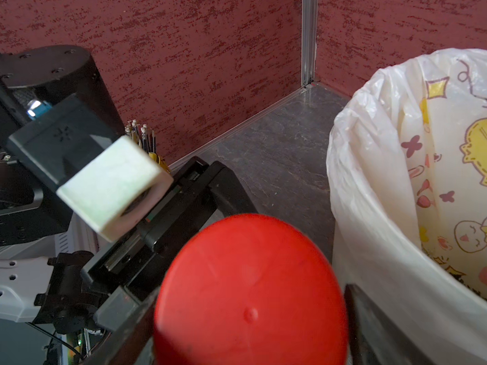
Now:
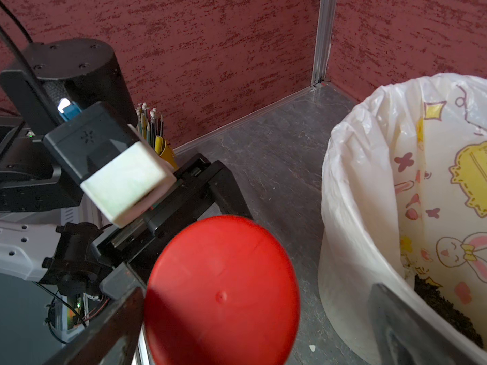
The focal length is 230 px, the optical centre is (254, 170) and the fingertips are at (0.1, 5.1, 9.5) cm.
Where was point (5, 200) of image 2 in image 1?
out of view
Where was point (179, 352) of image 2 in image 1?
out of view
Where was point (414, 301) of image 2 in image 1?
[458, 290]
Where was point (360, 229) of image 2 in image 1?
[383, 219]
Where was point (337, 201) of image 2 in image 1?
[351, 192]
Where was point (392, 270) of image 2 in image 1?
[430, 258]
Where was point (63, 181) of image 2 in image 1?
[45, 204]
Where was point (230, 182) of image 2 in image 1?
[233, 182]
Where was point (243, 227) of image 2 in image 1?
[262, 225]
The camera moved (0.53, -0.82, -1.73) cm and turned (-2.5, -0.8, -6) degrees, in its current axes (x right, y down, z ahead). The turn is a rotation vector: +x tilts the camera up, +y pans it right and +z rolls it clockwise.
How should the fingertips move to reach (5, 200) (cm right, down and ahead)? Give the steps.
Match in image 1: out of view, so can't triangulate
Estimated depth ≈ 20.1 cm
Right of the camera = (x - centre x) × depth / focal length = (5 - 254) × 20.1 / 230 = -21.8 cm
Down from the camera = (y - centre y) × depth / focal length = (200 - 170) × 20.1 / 230 = 2.6 cm
Offset = (right, down, depth) - fingertips = (-21.8, 2.6, 20.1) - (0.1, 5.1, 9.5) = (-21.9, -2.5, 10.6) cm
Would closing now pinch that exact spot? no
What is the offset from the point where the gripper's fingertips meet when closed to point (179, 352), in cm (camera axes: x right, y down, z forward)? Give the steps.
Match in image 1: out of view, so can't triangulate
Estimated depth ≈ 8.5 cm
Right of the camera ≈ -2.8 cm
Down from the camera ≈ 6.3 cm
Offset = (right, down, depth) - fingertips = (-2.8, 6.3, 8.5) - (0.1, 5.1, 9.5) = (-2.9, 1.2, -1.0) cm
Would closing now pinch that exact spot? maybe
